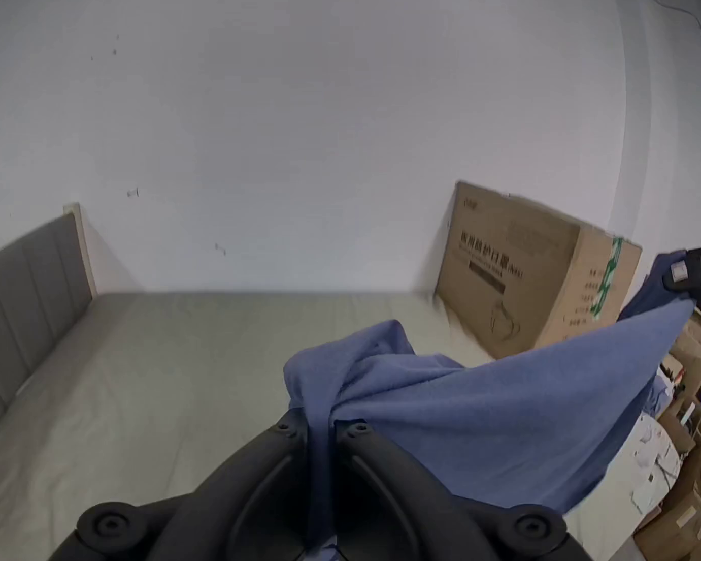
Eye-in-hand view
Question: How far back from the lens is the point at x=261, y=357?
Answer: Roughly 743 mm.

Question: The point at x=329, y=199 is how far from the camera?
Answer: It's about 1023 mm away.

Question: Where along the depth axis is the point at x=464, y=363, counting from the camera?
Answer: 835 mm.

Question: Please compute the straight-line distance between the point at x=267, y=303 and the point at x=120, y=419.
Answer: 638 mm or so.

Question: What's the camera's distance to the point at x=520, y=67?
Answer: 932 mm from the camera.

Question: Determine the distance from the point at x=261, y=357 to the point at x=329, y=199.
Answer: My estimate is 601 mm.

